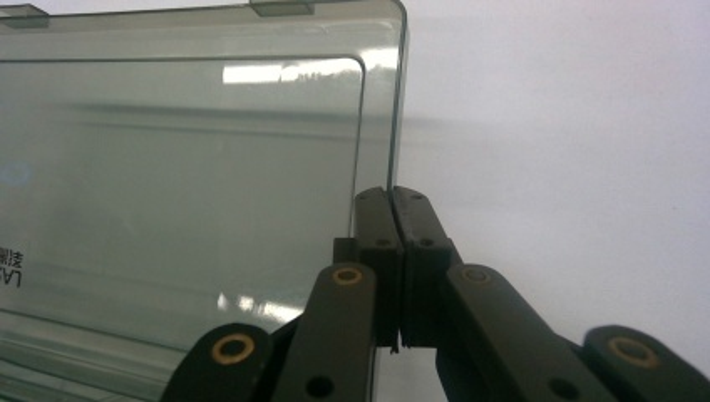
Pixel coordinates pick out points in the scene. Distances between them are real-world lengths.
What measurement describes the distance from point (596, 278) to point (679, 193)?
0.146ft

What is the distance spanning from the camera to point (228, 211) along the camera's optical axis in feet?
0.543

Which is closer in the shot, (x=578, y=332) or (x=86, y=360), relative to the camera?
(x=578, y=332)

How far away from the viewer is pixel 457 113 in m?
0.160

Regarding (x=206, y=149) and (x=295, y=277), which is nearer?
(x=295, y=277)

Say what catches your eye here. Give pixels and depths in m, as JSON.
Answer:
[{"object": "lid", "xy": [183, 168], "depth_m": 0.176}]

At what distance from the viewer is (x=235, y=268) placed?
16.0 centimetres

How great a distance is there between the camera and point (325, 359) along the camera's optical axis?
2.05 inches

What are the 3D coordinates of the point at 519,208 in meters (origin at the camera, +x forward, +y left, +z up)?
(0.145, -0.066, -0.003)

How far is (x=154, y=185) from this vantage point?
179 millimetres

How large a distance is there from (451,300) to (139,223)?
16.4 centimetres

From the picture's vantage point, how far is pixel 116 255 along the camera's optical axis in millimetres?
177

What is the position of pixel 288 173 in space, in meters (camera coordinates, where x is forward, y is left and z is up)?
(0.161, 0.029, 0.012)

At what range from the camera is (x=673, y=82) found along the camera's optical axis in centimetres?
14.5

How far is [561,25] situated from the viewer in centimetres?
16.0

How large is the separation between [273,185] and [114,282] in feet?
0.303

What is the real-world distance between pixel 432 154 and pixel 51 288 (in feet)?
0.649

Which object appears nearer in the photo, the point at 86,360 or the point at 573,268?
the point at 573,268
